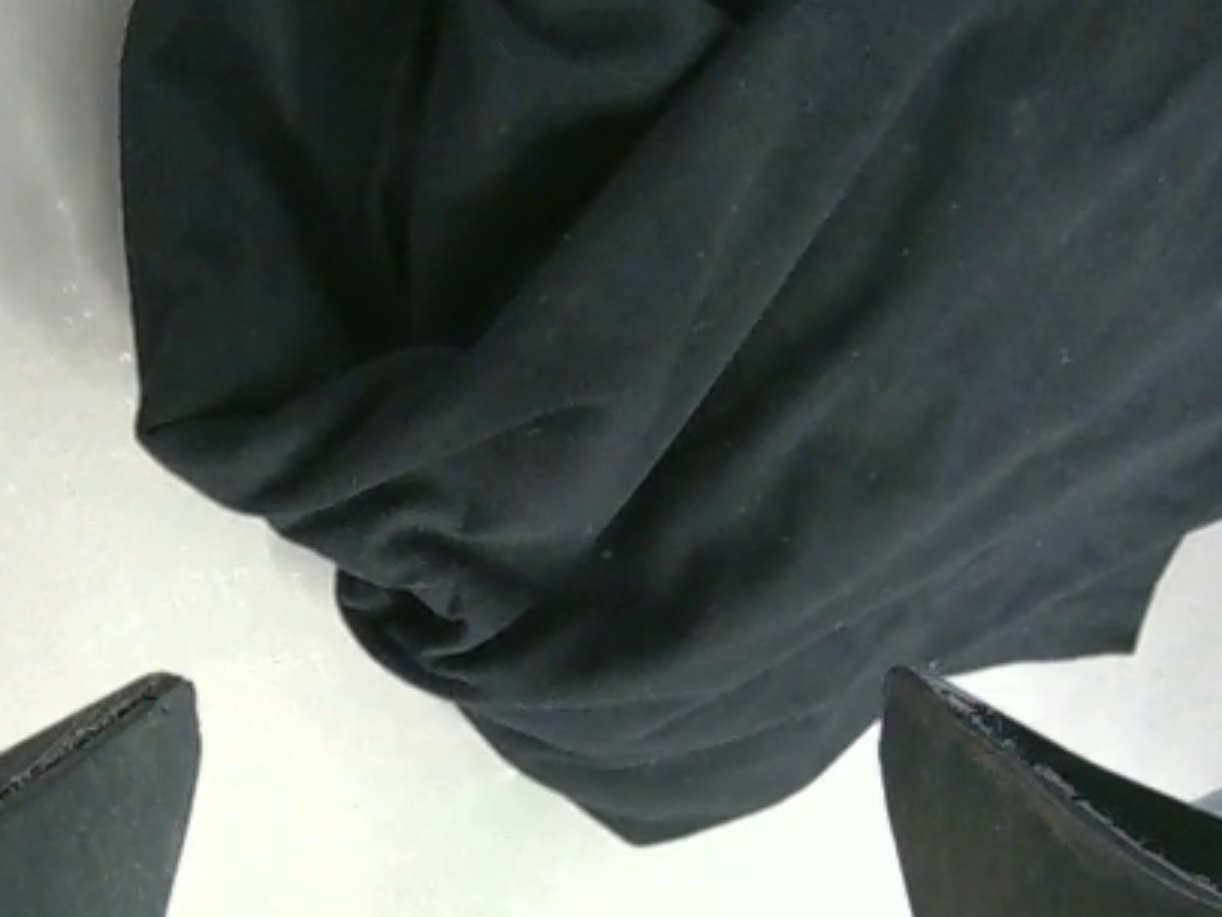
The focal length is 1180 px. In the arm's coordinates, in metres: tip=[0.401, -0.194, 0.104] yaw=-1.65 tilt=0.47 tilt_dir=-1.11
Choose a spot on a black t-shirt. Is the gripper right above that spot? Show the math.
Black t-shirt: pixel (752, 276)
Spot straight below the gripper: (423, 523)
Error right in the image ≈ 0.046 m
Error up in the image ≈ 0.037 m
Image right, in the arm's axes = (cos(yaw), sin(yaw)) = (cos(-1.65), sin(-1.65)) = (-0.079, -0.997)
Image up, in the arm's axes = (-sin(yaw), cos(yaw)) = (0.997, -0.079)
Move = error right × image right + error up × image up = 0.046 × (-0.079, -0.997) + 0.037 × (0.997, -0.079) = (0.033, -0.049) m
New position = tip + move = (0.401, -0.194) + (0.033, -0.049) = (0.434, -0.243) m
Distance to move = √(0.033² + (-0.049)²) = 0.059 m
Lined up (within 0.02 m)? 0.059 ≥ 0.02, so no
